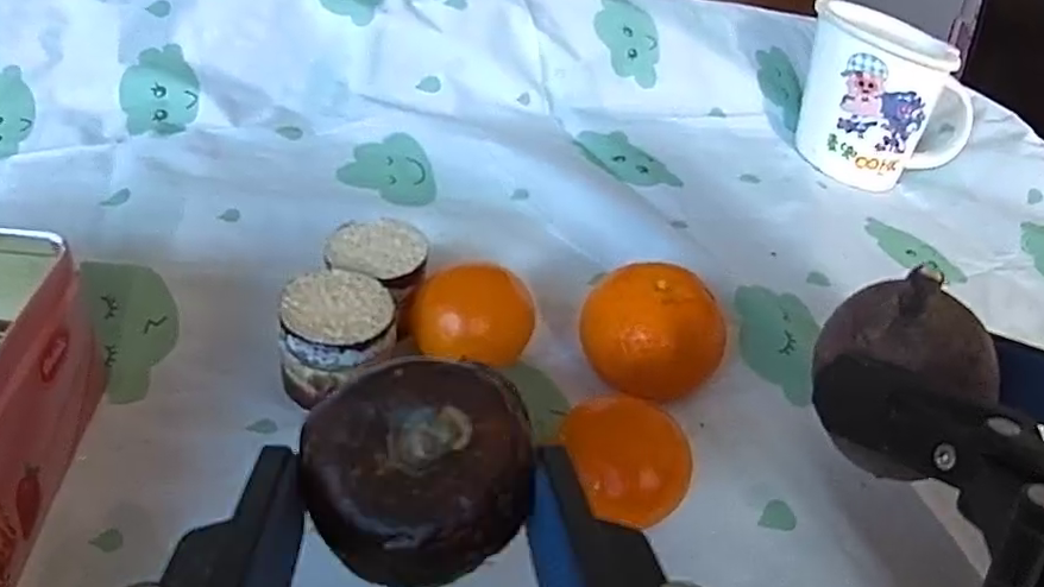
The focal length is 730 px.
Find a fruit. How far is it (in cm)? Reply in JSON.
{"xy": [648, 320], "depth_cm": 21.0}
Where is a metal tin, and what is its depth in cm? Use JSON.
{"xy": [7, 288], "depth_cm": 20.1}
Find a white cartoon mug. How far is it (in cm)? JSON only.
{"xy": [880, 89], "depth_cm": 34.1}
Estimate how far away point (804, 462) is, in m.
0.200
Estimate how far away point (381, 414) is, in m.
0.113
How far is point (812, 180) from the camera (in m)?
0.379
